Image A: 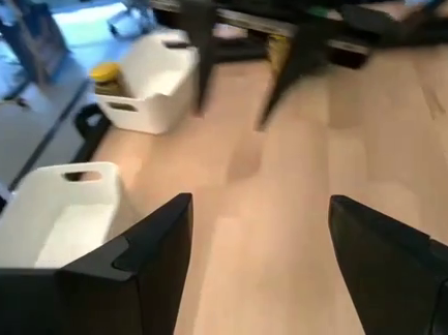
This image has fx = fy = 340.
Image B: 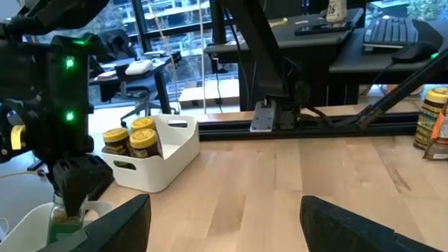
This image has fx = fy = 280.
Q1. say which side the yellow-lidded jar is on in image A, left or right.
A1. left

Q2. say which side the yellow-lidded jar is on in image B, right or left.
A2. left

